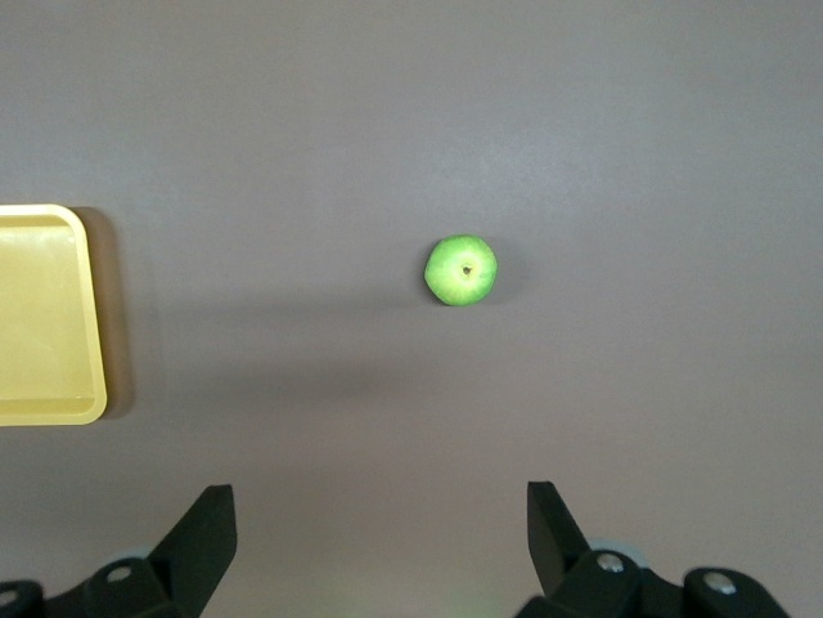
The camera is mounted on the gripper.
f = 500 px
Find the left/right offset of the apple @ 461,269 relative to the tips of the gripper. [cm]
right 6.4 centimetres
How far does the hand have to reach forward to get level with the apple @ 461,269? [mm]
approx. 376 millimetres
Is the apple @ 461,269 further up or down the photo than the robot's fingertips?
up
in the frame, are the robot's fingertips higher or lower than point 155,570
higher
